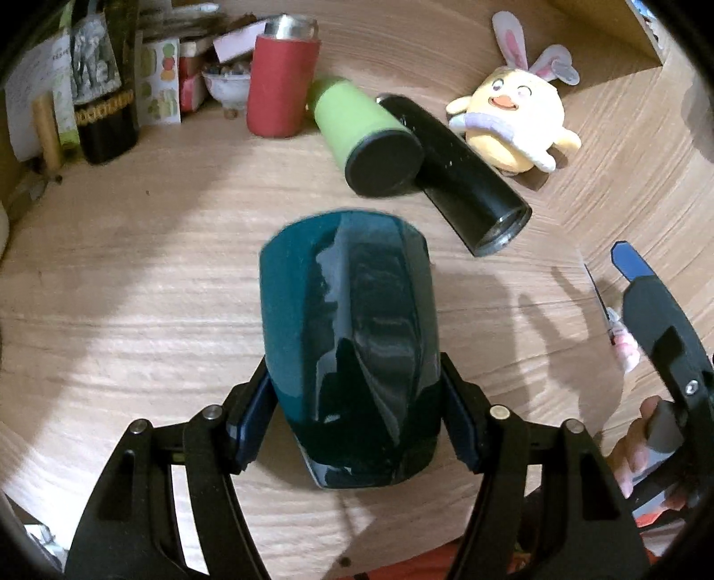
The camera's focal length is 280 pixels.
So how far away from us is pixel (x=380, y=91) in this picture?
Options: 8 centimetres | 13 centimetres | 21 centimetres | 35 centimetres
35 centimetres
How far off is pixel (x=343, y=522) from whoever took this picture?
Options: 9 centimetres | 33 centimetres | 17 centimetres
9 centimetres
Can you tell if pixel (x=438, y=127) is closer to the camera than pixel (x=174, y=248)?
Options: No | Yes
No
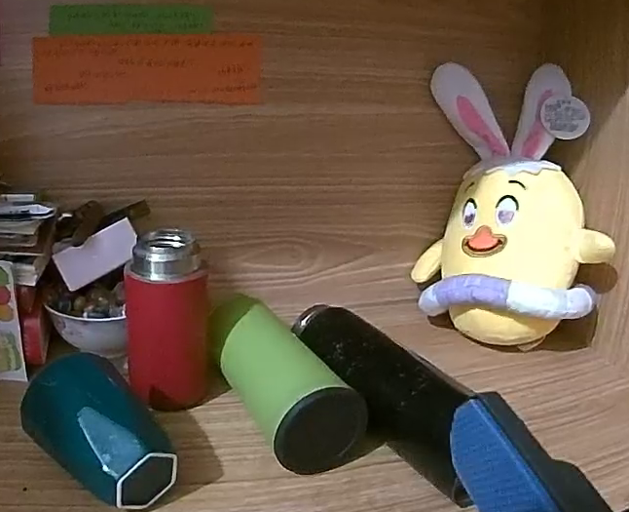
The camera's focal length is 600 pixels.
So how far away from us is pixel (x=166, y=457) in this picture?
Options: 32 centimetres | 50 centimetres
32 centimetres
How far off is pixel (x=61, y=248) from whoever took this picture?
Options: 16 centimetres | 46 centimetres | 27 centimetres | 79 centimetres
46 centimetres
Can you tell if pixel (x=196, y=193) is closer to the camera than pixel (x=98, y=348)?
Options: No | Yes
No
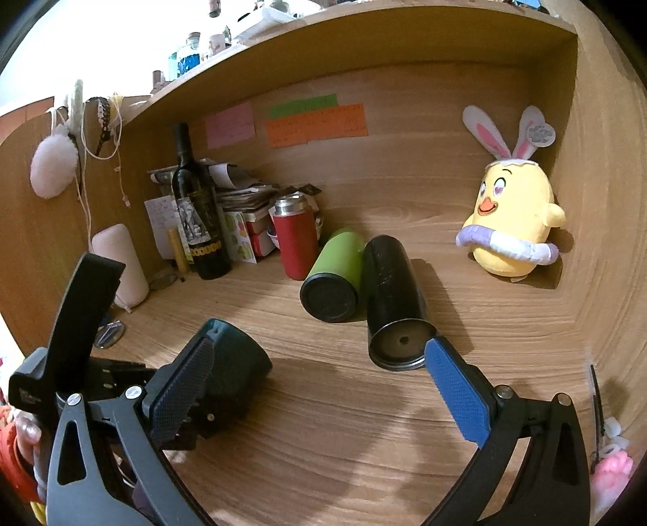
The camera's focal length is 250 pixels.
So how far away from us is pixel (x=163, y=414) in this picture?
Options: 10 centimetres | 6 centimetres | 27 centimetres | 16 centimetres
6 centimetres
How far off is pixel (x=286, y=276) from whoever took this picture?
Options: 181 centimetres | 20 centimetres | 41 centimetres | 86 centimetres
41 centimetres
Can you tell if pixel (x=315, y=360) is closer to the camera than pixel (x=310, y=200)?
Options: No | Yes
Yes
